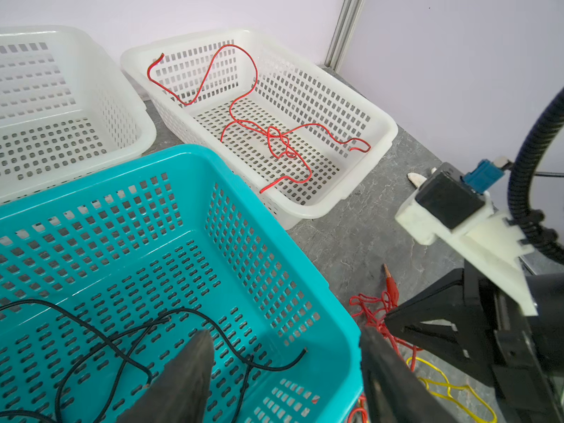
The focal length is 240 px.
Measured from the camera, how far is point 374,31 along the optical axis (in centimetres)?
60.1

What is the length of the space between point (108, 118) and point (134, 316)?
258 millimetres

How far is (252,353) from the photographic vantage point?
255mm

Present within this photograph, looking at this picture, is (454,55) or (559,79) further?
(454,55)

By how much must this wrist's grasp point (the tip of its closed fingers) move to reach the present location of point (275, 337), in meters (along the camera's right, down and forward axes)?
(-0.006, 0.078, 0.165)

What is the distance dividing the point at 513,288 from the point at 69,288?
37.1 cm

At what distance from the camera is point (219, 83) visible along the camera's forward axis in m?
0.456

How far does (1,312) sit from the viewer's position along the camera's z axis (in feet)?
0.694

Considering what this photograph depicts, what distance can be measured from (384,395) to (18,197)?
0.914 feet

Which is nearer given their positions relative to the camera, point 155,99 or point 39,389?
point 39,389

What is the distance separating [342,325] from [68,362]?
25.0 cm

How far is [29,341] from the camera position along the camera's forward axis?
222 mm

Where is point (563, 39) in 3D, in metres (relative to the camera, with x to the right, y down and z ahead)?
(0.465, -0.266, 0.387)

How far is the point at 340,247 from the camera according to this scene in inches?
13.93

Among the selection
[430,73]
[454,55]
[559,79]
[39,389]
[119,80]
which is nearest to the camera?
[39,389]

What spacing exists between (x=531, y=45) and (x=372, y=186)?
0.359 m

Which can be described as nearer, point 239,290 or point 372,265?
point 239,290

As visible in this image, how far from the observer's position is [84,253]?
0.773 ft

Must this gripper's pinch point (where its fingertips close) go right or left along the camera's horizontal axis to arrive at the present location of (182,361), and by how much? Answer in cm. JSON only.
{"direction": "left", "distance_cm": 3.0}

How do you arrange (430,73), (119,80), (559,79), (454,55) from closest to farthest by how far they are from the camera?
(119,80), (559,79), (454,55), (430,73)

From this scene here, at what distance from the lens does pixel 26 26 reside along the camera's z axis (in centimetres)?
31.0

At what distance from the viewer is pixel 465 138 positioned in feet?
1.773

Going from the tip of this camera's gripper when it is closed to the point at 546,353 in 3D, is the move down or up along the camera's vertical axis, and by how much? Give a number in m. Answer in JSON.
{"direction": "down", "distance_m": 0.027}

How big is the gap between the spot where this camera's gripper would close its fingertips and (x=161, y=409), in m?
0.046

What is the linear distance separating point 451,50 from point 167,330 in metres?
0.696

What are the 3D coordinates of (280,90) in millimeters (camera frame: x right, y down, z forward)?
(-3, -225, 467)

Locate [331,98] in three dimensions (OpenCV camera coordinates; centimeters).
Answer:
(8.8, -18.5, 41.3)
